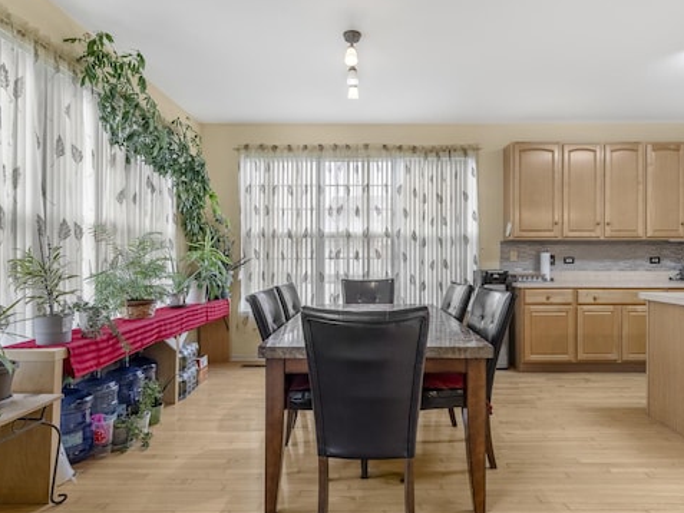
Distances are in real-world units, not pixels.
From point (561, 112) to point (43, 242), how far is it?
468 cm

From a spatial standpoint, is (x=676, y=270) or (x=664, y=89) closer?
(x=664, y=89)

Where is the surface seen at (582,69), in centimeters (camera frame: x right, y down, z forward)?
(192, -149, 362)

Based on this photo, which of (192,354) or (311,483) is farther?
(192,354)

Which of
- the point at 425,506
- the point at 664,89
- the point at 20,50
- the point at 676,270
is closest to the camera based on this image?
the point at 425,506

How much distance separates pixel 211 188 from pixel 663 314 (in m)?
4.18

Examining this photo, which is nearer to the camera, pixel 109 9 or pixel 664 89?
pixel 109 9

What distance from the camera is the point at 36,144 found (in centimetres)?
254

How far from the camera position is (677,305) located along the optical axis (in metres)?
2.93

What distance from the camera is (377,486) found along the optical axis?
7.36ft

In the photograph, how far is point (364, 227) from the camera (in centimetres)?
500

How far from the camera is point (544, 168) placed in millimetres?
4722

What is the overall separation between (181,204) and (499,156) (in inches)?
135

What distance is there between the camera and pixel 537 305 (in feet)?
14.7

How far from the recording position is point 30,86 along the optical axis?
2.52 m

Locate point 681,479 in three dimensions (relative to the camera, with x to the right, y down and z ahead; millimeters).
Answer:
(1761, 1156, 2296)

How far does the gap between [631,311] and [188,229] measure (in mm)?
4472

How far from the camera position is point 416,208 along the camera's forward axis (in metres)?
4.99

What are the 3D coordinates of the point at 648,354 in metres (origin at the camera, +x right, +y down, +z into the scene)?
(2.22, 0.71, 3.23)

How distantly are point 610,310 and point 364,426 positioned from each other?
3.74 m

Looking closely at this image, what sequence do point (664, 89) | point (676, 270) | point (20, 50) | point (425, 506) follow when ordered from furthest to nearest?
point (676, 270) → point (664, 89) → point (20, 50) → point (425, 506)

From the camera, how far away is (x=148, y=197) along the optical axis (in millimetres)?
3866

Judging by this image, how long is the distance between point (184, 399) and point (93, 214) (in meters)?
1.62
